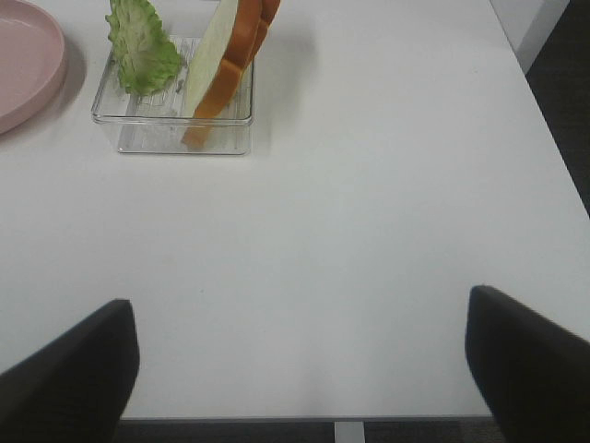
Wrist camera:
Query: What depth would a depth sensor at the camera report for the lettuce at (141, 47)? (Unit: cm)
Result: 45.4 cm
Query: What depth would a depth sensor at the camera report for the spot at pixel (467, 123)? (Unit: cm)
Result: 47.1 cm
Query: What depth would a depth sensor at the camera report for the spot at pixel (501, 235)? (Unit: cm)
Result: 39.6 cm
